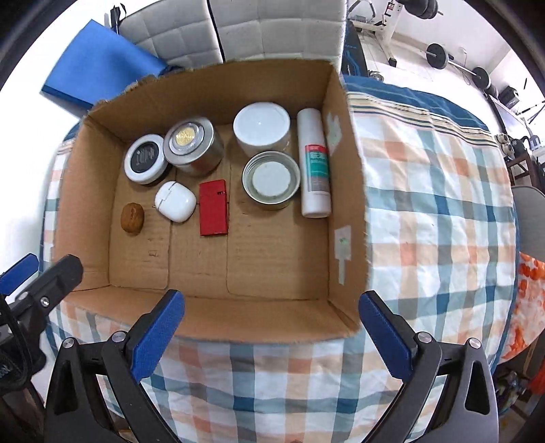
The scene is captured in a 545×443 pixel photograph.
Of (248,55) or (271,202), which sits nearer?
(271,202)

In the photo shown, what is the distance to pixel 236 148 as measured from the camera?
0.898ft

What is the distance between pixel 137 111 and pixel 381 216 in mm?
376

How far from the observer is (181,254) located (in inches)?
10.29

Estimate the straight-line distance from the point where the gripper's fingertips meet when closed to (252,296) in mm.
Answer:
130

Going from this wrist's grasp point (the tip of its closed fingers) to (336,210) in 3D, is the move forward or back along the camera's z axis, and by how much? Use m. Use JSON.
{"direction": "forward", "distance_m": 0.088}

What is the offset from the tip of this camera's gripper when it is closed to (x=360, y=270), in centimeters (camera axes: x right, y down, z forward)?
(6.8, -0.7, 2.3)

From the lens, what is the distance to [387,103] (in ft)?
0.85

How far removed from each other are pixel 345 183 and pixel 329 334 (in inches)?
5.29

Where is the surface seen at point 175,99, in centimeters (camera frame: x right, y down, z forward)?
(-12.9, -17.5, 21.2)

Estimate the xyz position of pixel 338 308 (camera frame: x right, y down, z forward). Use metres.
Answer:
(0.068, 0.079, 0.198)

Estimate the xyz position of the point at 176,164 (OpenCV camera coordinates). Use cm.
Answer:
(-11.8, -8.3, 22.5)

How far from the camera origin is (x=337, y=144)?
19.8 cm

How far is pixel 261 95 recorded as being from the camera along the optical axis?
0.22 meters

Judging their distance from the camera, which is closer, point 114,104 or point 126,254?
point 114,104

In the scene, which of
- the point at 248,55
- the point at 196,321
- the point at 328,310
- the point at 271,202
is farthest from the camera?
the point at 248,55

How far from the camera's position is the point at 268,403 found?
0.23m

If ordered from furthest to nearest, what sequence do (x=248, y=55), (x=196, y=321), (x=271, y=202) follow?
1. (x=248, y=55)
2. (x=271, y=202)
3. (x=196, y=321)

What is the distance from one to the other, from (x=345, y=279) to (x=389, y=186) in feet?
0.53

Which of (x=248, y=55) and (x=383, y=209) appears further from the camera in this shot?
(x=248, y=55)

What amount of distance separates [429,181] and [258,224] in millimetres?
272

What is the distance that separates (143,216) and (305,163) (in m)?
0.24

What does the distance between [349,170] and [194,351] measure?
29.6 cm

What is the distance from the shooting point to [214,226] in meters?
0.26

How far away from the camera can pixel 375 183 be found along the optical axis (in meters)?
0.26

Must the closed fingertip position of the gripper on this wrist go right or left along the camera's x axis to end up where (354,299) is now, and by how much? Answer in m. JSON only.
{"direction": "right", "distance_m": 0.067}

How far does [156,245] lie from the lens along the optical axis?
0.865 ft
